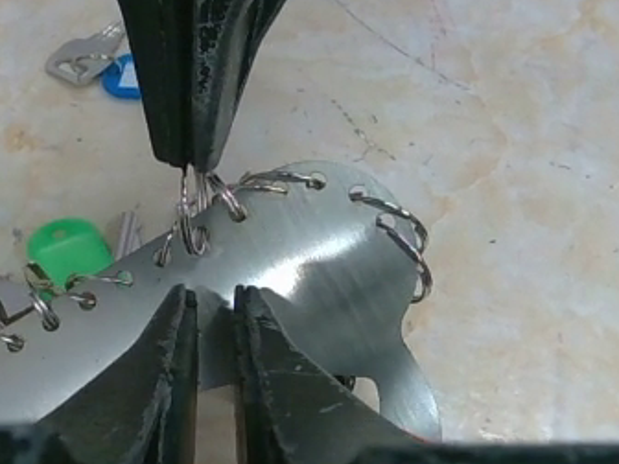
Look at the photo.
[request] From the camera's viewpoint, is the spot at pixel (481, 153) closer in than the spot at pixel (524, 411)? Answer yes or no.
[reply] No
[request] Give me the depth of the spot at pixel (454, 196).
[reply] The distance between the lens and the spot at pixel (454, 196) is 232 millimeters.
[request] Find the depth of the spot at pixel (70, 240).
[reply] The range from the camera to the spot at pixel (70, 240) is 213 millimeters.
